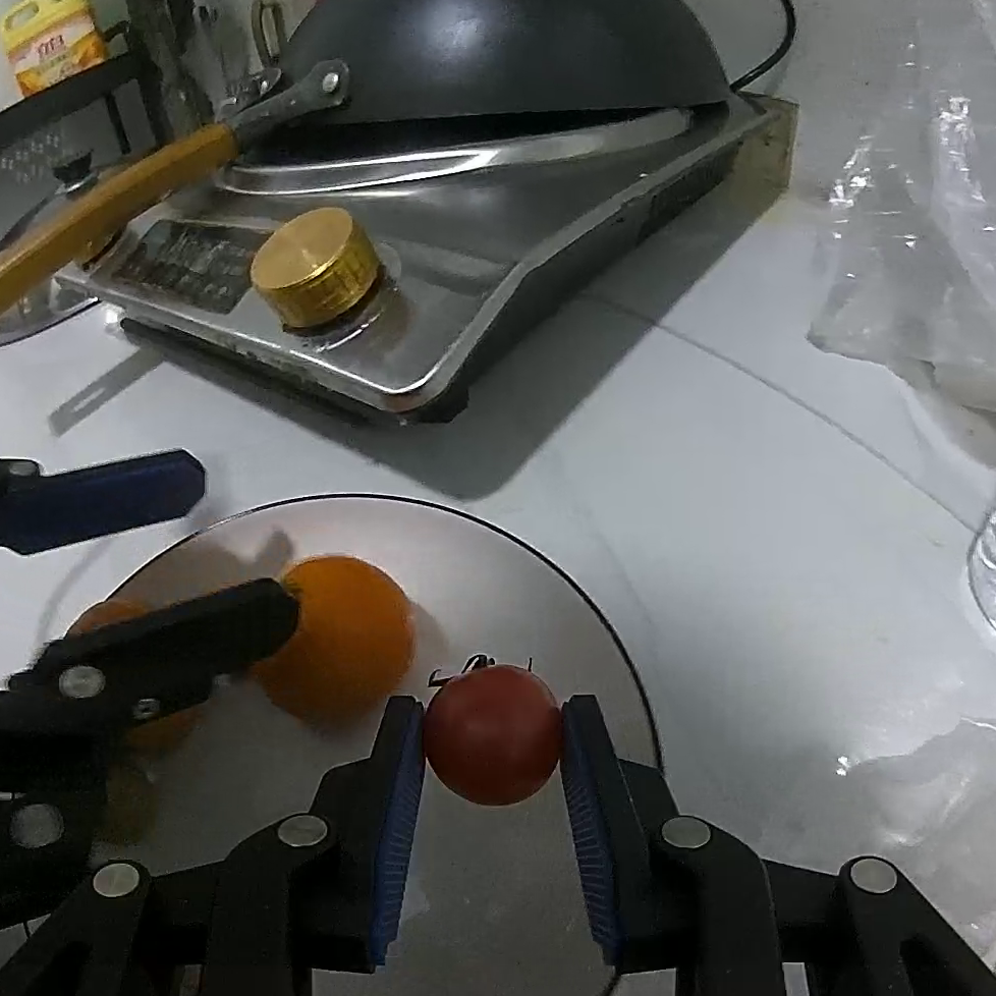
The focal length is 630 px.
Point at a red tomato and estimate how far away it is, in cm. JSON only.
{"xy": [490, 720], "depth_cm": 11.3}
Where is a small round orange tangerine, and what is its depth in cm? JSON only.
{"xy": [348, 652], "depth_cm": 14.5}
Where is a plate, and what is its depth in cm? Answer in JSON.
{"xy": [496, 974], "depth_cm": 12.0}
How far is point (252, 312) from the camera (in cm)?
20.5
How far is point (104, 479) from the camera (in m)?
0.13
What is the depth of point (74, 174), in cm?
41.5
